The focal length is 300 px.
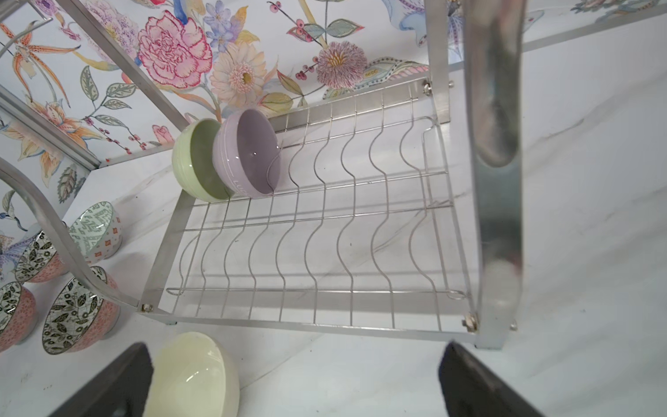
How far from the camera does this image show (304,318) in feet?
1.147

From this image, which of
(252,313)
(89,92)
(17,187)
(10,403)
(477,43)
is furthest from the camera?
(89,92)

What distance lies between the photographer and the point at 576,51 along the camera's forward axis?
0.418m

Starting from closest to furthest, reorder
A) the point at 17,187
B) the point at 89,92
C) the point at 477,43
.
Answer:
the point at 477,43 < the point at 17,187 < the point at 89,92

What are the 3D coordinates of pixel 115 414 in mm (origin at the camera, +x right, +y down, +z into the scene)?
(-58, 51, 74)

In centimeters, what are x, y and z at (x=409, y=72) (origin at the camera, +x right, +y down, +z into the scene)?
(12.9, -22.3, 52.6)

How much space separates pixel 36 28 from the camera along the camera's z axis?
457 millimetres

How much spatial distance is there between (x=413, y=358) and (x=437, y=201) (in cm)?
16.4

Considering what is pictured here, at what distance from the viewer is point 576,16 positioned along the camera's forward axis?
455 millimetres

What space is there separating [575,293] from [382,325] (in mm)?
166

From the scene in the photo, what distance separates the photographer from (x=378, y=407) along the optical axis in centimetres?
29.0

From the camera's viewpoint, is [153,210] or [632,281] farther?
[153,210]

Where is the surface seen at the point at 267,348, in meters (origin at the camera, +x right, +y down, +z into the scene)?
(-0.080, 0.151, 0.345)

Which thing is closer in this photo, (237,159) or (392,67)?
(237,159)

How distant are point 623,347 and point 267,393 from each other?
308 millimetres

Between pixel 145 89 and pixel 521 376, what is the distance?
52.2cm

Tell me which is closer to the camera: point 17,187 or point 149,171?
point 17,187

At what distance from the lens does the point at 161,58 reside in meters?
0.510

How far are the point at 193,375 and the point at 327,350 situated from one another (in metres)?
0.174

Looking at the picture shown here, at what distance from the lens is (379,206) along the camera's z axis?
15.35 inches

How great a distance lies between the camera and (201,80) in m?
0.546

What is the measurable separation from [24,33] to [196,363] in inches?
25.38

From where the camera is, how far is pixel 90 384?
69mm
